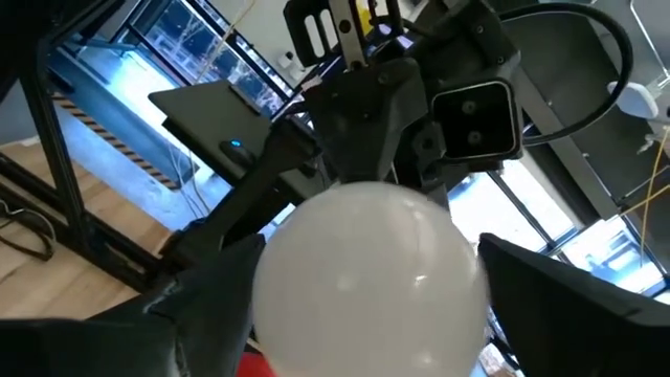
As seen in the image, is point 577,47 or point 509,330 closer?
point 509,330

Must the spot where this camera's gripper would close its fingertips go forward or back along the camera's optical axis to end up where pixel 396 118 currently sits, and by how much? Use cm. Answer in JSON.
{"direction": "forward", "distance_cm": 4.9}

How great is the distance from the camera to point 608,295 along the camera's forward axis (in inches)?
2.56

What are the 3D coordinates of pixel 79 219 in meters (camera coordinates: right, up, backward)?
(-0.432, -0.049, -0.552)

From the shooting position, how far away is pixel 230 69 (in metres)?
2.948

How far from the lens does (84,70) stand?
101.51 inches

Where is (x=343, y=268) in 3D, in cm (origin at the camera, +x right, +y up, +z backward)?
(0.1, -2.0, -8.4)

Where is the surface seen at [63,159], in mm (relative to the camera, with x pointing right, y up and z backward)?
(-436, 47, -525)

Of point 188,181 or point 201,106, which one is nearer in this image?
point 201,106

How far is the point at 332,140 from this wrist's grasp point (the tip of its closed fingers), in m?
0.066

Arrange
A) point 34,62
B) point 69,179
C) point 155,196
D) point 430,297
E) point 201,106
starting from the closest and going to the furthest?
point 430,297 → point 34,62 → point 69,179 → point 201,106 → point 155,196

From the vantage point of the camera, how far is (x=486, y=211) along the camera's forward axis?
3.463 metres

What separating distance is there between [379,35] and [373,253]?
0.429 feet

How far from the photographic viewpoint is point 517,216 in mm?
3441

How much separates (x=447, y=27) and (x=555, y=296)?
20.8cm

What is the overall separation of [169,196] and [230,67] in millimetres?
1308

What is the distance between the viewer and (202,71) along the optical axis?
9.787 feet

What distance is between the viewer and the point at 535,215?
11.138 feet

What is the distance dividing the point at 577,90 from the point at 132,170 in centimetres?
332.3

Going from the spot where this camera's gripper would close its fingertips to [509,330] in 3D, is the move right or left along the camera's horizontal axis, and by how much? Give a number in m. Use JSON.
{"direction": "right", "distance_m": 0.033}

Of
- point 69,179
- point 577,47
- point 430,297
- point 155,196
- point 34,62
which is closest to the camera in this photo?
point 430,297

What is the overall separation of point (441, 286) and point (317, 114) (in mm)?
108

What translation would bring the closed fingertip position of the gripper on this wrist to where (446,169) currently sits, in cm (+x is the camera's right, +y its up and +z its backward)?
(5.8, 3.2, -11.3)

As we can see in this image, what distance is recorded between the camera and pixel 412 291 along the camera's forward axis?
0.082 metres

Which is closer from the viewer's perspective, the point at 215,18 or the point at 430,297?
the point at 430,297

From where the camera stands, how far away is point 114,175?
2027 mm

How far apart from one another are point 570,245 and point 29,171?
4.082 meters
